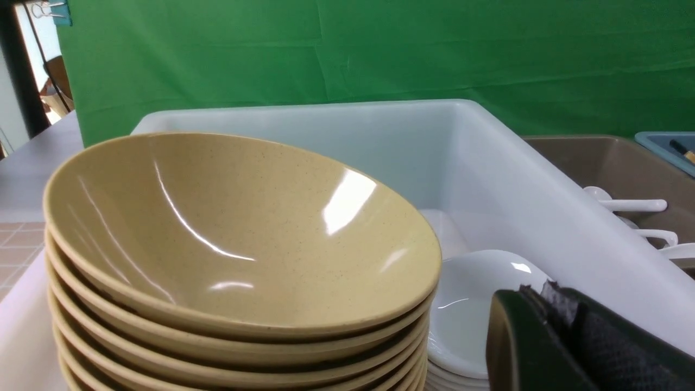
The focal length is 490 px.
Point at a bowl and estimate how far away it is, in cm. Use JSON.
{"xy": [235, 235], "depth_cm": 37.4}
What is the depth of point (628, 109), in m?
0.730
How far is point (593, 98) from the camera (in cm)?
71.9
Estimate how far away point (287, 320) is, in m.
0.345
